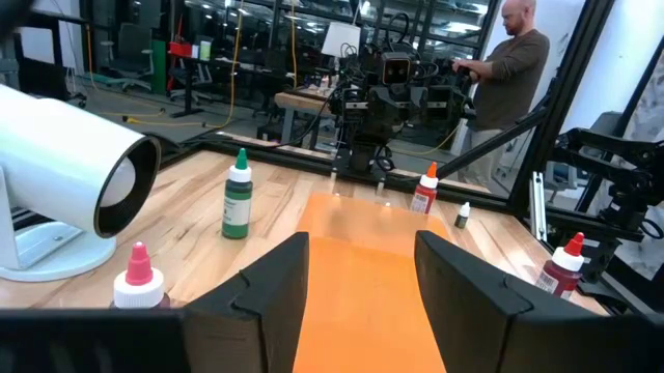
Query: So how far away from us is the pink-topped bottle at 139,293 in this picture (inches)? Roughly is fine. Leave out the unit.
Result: 8
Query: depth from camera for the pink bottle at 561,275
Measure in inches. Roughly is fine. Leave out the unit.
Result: 14
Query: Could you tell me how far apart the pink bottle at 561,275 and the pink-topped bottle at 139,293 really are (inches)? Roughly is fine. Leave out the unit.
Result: 16
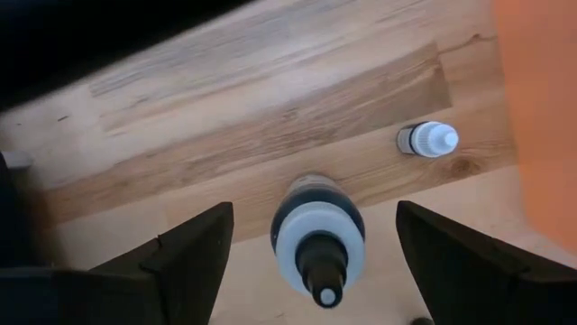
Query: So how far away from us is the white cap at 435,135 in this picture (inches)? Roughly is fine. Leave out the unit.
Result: 5
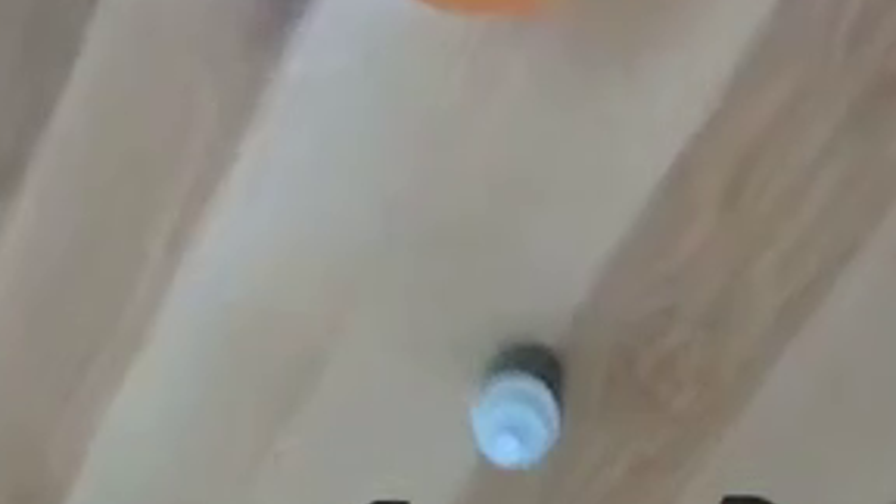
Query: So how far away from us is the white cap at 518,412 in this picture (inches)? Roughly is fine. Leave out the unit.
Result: 8
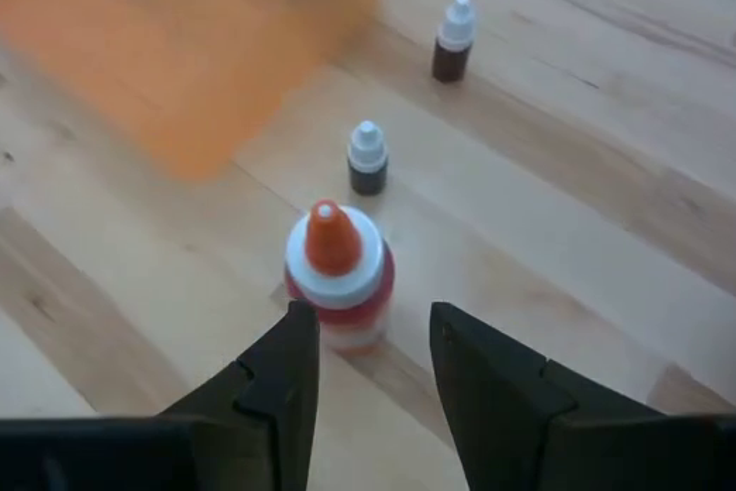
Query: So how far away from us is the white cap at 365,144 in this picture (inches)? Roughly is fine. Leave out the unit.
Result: 8
